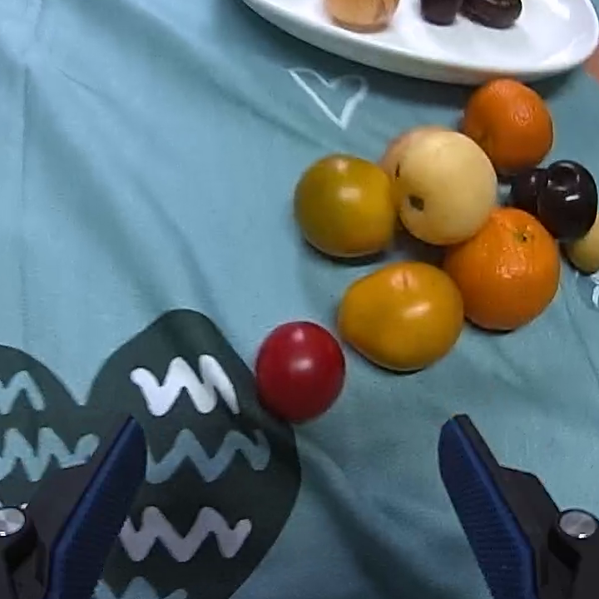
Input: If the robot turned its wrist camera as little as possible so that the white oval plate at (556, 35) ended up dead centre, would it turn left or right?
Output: right
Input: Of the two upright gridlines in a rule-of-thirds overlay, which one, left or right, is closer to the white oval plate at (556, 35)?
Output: right
